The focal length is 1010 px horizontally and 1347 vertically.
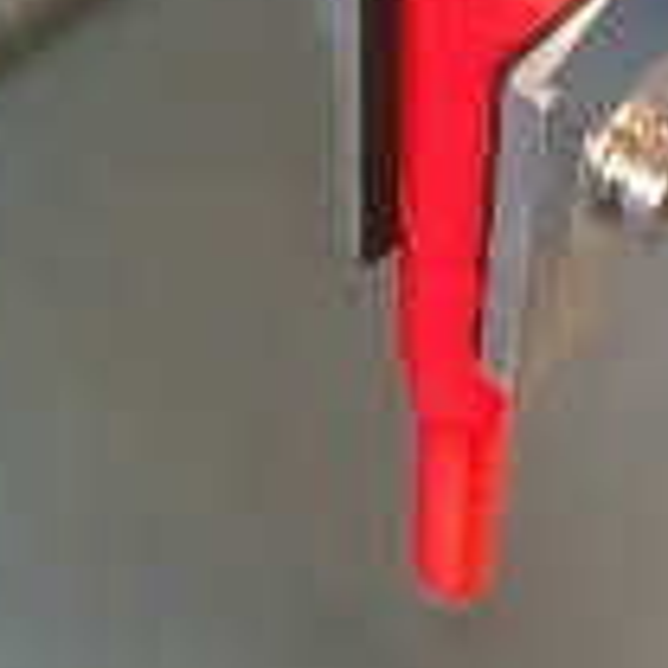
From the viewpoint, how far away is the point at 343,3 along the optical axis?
0.130 meters

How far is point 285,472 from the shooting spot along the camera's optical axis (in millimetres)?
242

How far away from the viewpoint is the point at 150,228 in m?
0.285

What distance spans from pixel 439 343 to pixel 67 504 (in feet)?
0.399

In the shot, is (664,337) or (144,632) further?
(664,337)

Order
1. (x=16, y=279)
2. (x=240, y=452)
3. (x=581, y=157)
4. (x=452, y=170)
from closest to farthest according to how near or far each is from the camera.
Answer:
(x=581, y=157), (x=452, y=170), (x=240, y=452), (x=16, y=279)

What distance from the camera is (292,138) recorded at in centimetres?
30.2

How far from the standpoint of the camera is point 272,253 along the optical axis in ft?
0.914

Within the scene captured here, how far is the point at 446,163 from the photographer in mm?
135

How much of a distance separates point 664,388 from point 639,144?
0.495 ft

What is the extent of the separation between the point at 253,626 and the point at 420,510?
54mm

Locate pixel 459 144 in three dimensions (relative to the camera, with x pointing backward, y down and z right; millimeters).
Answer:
(-132, -18, 16)

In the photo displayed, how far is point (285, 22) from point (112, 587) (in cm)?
15.8

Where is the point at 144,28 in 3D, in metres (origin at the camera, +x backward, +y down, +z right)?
(-0.329, -0.071, -0.059)

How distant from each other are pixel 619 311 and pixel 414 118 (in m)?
0.144

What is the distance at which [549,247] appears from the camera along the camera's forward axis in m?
0.123

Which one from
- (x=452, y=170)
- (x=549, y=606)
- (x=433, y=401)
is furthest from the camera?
(x=549, y=606)

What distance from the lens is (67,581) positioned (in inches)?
9.05

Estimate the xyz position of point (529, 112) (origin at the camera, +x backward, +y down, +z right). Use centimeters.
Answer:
(-11.3, -1.8, 2.2)

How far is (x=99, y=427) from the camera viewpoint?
0.825 ft

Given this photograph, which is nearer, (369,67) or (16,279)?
(369,67)

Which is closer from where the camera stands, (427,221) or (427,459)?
(427,221)

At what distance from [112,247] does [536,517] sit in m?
0.128
